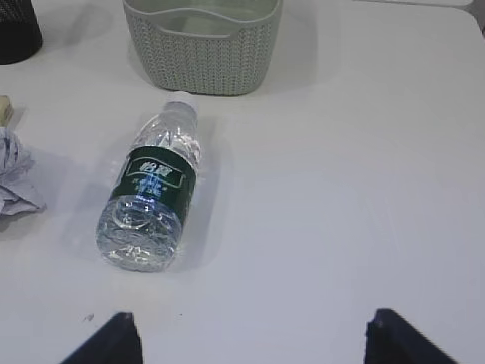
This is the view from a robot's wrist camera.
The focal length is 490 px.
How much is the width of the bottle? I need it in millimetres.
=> Approximately 56 mm
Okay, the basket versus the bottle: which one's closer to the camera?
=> The bottle
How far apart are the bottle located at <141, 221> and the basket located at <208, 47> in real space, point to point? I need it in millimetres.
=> Approximately 205 mm
